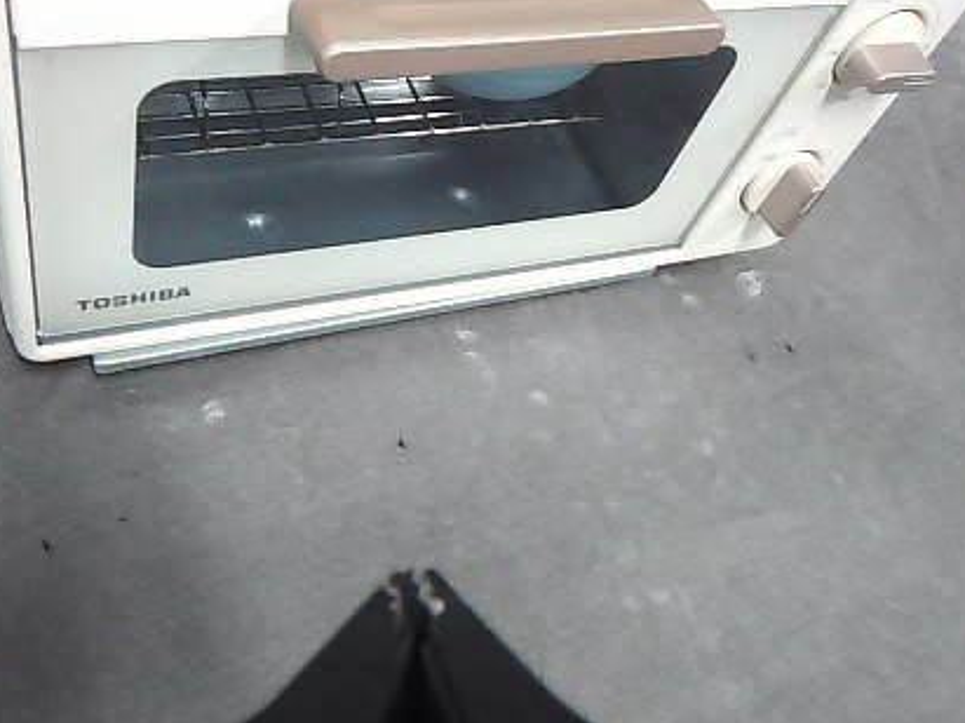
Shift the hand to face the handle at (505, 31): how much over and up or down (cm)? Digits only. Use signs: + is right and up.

3, 6

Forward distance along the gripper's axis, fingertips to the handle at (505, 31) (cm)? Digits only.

22

